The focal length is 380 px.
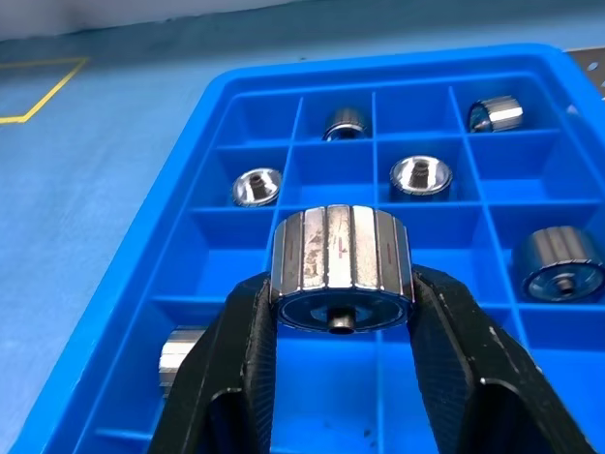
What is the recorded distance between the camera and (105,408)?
13.9cm

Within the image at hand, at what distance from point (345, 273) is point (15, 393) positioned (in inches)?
8.23

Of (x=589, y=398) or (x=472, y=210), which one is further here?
(x=472, y=210)

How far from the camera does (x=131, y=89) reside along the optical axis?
16.17 inches

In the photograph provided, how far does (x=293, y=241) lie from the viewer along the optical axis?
0.094 metres

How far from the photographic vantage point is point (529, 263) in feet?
0.563

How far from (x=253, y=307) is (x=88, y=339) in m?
0.094

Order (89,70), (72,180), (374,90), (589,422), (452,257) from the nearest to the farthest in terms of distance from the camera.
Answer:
(589,422) < (452,257) < (374,90) < (72,180) < (89,70)

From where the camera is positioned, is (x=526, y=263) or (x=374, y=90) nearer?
(x=526, y=263)

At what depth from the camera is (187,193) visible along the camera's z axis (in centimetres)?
20.7

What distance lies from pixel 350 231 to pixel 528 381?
4.6 centimetres

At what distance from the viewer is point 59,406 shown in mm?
125

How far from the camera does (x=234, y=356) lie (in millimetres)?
68

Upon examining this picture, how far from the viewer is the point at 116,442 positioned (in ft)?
0.461

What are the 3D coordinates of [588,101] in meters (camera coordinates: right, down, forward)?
(0.148, -0.065, 0.195)

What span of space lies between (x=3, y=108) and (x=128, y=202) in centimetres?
26.3

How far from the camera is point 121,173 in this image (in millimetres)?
314

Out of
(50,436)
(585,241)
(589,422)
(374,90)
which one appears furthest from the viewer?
(374,90)

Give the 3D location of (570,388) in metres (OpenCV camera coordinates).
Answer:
(0.109, 0.066, 0.154)

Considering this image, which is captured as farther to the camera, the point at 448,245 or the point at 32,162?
the point at 32,162

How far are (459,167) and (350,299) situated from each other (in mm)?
161

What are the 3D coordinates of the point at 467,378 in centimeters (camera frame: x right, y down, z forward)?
(2.8, 2.5, 6.4)

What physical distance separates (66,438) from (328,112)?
0.219 m
